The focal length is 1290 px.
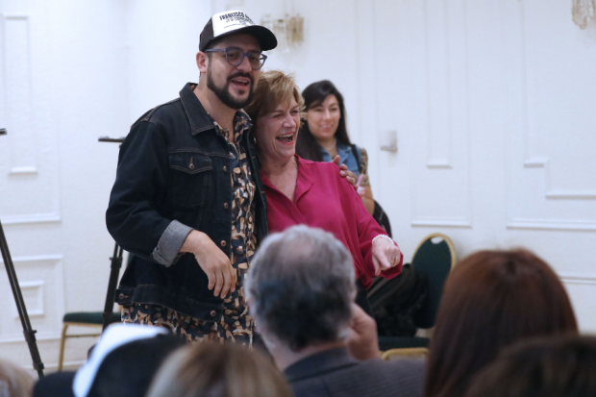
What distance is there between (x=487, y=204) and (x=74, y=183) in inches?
117

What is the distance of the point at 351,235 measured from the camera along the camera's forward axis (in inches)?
171

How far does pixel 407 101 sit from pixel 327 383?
6.64 m

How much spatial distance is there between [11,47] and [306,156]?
3.25 metres

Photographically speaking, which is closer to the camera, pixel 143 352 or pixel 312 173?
pixel 143 352

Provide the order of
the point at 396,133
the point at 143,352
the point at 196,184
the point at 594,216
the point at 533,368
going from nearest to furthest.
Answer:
the point at 533,368 → the point at 143,352 → the point at 196,184 → the point at 594,216 → the point at 396,133

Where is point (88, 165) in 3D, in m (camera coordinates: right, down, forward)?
(-1.50, -0.23, 9.27)

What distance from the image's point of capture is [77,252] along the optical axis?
30.3 feet

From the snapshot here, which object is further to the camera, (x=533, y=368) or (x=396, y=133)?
(x=396, y=133)

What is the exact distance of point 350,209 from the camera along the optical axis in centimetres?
446

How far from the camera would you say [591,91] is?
24.1ft

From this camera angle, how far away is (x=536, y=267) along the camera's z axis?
2.08 m

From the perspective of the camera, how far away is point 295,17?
9.39m

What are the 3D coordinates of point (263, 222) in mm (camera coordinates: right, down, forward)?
(-107, 76, 4055)

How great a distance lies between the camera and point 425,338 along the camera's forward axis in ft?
23.0

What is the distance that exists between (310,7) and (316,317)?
23.7 ft

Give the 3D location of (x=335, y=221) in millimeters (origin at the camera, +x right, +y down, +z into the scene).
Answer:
(124, 75, 4199)

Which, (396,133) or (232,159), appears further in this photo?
(396,133)

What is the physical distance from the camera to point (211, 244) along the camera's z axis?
3.50 meters

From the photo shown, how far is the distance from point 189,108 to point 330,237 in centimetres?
153

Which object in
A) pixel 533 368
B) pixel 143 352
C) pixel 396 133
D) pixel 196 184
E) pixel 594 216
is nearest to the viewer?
pixel 533 368

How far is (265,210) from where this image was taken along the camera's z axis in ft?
13.3

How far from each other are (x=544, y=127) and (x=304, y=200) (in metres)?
3.77
